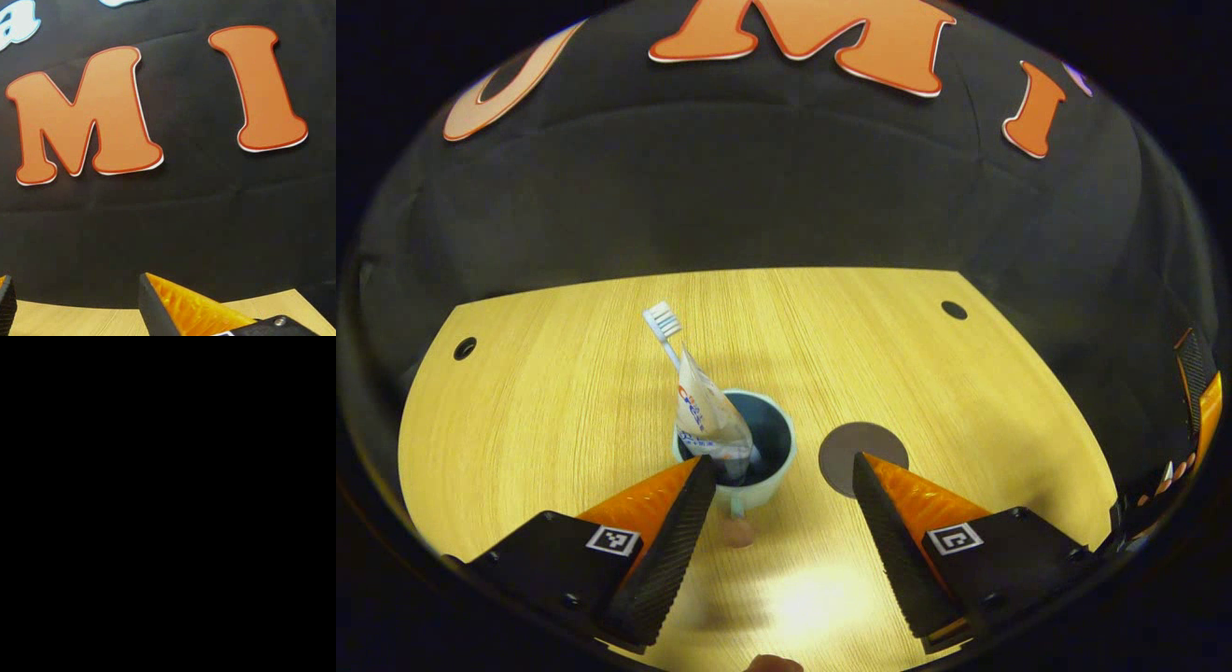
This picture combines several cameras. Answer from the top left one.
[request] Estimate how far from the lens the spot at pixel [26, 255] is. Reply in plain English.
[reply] In this image, the depth of the spot at pixel [26, 255] is roughly 57.7 cm.
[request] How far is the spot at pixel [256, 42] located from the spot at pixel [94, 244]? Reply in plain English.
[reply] In the real scene, the spot at pixel [256, 42] and the spot at pixel [94, 244] are separated by 61.1 cm, point to point.
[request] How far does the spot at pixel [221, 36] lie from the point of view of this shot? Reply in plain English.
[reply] The distance between the lens and the spot at pixel [221, 36] is 50.3 cm.
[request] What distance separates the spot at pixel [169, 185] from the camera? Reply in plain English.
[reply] The spot at pixel [169, 185] appears at a camera distance of 52.6 cm.
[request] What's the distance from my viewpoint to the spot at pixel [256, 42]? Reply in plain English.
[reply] The distance from the camera to the spot at pixel [256, 42] is 49.1 cm.
